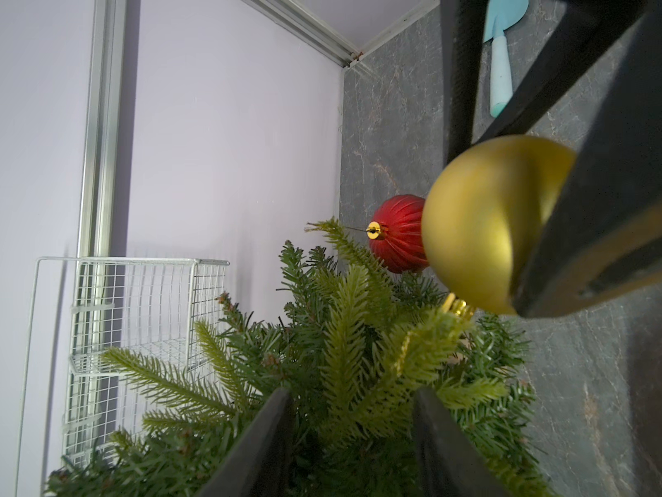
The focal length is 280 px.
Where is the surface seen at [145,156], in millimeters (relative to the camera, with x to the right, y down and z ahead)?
(-267, -125, 419)

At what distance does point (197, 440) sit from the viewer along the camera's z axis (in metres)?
0.14

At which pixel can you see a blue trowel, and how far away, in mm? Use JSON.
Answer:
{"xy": [500, 65], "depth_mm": 340}

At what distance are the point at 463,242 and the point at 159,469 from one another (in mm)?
168

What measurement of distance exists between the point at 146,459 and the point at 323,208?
1.689 ft

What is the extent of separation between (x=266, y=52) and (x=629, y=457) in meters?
0.73

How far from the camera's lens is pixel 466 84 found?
0.257ft

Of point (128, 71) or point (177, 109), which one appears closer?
point (128, 71)

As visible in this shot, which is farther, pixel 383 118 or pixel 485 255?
pixel 383 118

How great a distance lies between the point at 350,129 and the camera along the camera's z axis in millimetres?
587

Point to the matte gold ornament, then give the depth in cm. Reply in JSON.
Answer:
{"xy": [480, 224], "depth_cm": 7.5}

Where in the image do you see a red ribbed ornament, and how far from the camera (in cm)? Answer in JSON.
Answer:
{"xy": [397, 241], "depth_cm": 19.1}

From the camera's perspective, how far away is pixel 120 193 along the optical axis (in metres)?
0.40

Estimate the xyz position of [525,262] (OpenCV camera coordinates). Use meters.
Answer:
(0.052, 0.004, 0.071)

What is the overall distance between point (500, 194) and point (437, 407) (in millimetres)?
58

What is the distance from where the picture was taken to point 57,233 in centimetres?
35.9

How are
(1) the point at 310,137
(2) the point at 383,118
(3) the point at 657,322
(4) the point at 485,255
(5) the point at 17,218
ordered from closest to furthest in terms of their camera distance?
(4) the point at 485,255 < (3) the point at 657,322 < (5) the point at 17,218 < (2) the point at 383,118 < (1) the point at 310,137

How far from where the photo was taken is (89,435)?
1.213 feet

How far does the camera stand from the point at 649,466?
0.777ft

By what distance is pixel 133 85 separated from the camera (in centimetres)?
40.9
